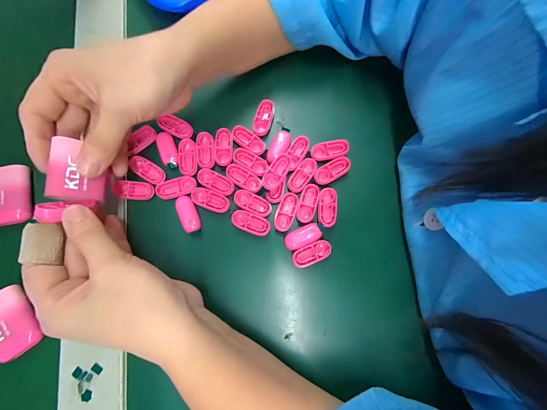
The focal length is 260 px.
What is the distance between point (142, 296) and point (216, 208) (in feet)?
0.312

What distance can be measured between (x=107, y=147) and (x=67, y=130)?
40mm

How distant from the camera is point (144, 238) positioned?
0.828 feet

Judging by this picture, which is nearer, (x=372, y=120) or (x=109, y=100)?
(x=109, y=100)

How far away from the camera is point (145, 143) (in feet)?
0.773

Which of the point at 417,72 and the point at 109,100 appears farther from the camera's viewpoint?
the point at 417,72

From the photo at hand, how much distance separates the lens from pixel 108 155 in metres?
0.182

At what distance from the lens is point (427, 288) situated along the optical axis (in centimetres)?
20.3

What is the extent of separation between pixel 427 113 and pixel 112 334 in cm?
25.6

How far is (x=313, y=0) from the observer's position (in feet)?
0.659

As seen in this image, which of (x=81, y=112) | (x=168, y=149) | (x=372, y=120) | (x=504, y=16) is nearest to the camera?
(x=504, y=16)

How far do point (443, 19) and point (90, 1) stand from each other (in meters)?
0.336

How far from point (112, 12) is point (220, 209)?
24.5 cm

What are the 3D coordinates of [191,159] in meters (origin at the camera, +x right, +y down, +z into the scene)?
(-0.074, -0.041, 0.234)

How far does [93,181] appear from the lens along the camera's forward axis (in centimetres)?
18.6

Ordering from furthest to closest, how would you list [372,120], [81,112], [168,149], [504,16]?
[372,120] > [168,149] > [81,112] > [504,16]

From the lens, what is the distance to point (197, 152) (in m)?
0.235

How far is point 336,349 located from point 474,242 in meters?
0.157

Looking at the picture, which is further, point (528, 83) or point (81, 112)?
point (81, 112)

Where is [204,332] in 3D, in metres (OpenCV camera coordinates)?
(-0.041, 0.077, 0.157)

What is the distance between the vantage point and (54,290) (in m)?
0.156

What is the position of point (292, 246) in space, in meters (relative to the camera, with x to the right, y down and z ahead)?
(0.016, 0.035, 0.221)

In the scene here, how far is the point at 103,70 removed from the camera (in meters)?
0.165
